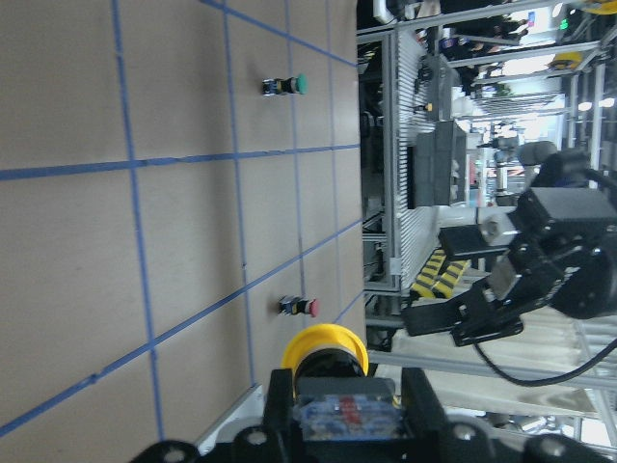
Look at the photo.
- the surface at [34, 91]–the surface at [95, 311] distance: 24.7 centimeters
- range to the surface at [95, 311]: 52.2 centimeters
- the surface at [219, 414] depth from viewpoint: 75.9 centimeters
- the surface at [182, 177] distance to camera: 66.0 centimeters
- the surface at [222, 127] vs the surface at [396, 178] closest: the surface at [222, 127]
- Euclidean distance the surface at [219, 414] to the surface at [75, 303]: 36.3 centimeters
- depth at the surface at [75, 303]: 49.7 centimeters
